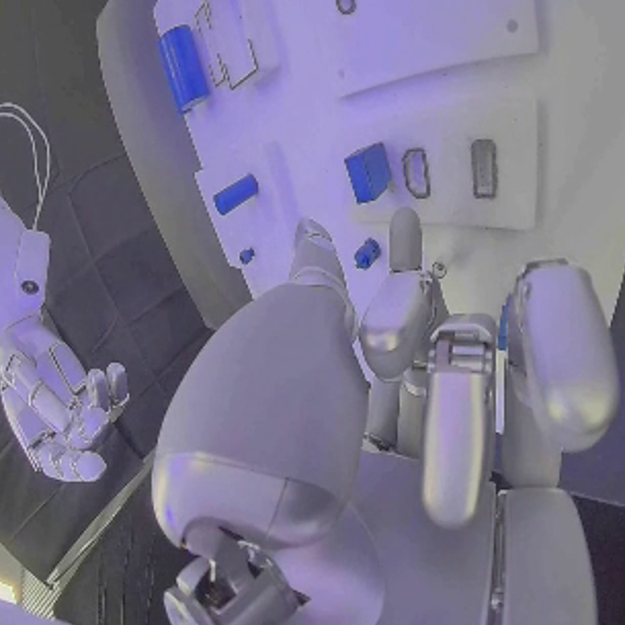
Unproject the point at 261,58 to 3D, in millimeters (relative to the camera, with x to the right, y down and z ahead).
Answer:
(-39, -137, 157)

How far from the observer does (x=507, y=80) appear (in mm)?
82

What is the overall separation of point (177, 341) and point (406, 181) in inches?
46.49

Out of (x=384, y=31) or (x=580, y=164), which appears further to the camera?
(x=384, y=31)

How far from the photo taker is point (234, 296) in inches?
17.18

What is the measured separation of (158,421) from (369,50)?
1272mm

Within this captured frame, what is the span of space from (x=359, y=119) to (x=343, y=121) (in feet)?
0.042

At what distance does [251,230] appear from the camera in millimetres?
278

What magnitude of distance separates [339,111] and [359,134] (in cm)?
1.9

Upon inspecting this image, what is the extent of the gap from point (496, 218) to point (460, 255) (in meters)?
0.033

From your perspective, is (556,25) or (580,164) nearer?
(556,25)

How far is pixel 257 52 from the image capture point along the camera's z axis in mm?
155

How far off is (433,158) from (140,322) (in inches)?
45.44

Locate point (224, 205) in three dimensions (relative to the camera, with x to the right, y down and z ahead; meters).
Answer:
(-0.074, -0.070, 0.220)

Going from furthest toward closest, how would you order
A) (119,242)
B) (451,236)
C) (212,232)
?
(119,242) → (212,232) → (451,236)

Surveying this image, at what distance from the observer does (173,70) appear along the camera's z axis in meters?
0.202

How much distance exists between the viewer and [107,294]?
89.3 cm

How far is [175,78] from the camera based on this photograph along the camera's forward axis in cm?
20.6

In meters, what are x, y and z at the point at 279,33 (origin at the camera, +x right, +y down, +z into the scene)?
(-0.026, -0.147, 0.149)

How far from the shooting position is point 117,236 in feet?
2.953

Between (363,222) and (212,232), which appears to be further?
(212,232)

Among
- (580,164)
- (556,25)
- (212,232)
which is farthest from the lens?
(212,232)

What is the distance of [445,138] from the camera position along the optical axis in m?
0.116
